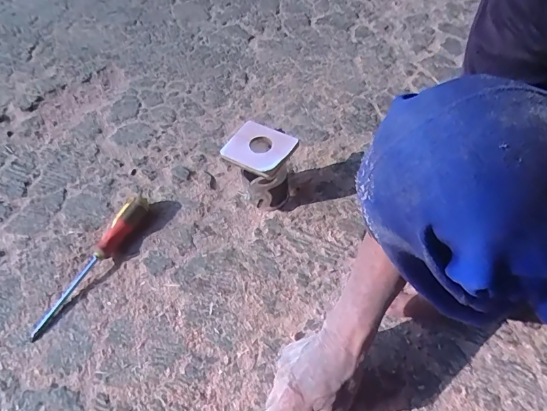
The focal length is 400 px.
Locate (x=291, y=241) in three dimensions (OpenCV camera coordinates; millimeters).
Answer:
(27, 54, 599)

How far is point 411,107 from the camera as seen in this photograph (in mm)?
239

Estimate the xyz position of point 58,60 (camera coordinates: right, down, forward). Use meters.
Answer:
(-0.449, -0.303, 0.827)

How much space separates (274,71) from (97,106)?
1.199 feet

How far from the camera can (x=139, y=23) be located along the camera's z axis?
938 mm

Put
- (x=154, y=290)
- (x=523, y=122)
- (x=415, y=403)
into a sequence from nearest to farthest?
(x=523, y=122), (x=415, y=403), (x=154, y=290)

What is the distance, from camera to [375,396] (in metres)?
0.47

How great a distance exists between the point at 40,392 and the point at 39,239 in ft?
0.73

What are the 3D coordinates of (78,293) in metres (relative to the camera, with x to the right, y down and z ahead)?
(-0.266, 0.120, 0.541)

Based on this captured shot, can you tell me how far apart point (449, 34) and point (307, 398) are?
911 mm

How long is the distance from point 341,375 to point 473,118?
294 mm

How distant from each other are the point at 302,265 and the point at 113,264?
274 mm

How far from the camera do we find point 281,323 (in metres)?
0.53

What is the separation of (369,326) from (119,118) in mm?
590

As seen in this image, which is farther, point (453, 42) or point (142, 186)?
point (453, 42)

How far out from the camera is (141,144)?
0.71 meters

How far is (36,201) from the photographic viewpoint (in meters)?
0.63

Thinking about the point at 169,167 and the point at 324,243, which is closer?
the point at 324,243

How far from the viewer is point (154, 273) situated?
0.56m

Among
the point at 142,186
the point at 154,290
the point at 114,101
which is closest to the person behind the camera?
the point at 154,290

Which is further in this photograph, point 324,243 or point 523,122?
point 324,243

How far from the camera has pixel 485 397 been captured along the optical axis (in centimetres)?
47.4

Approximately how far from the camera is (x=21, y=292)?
1.768ft
